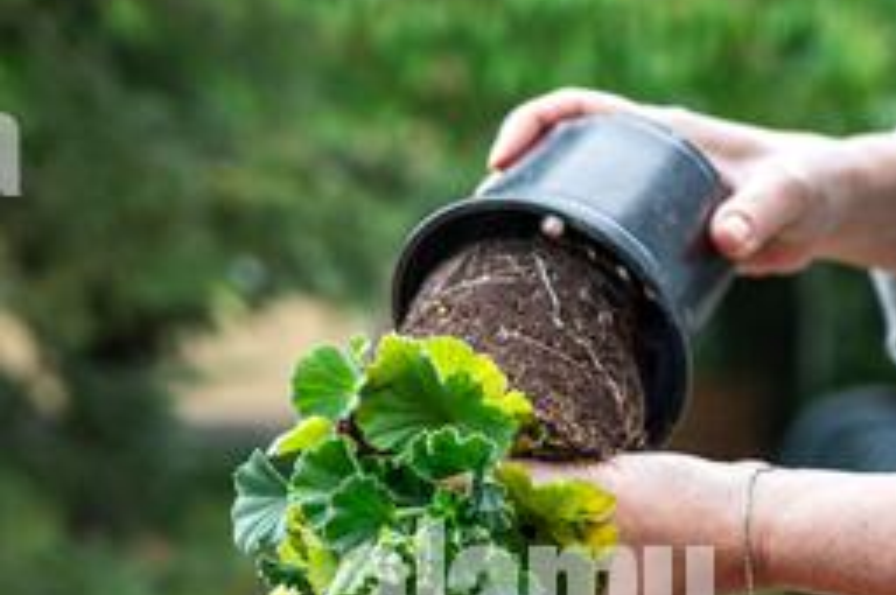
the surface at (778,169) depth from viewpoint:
145 cm
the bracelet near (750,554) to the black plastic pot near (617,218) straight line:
16 cm
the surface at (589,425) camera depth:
125 cm
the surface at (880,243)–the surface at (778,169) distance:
12 cm
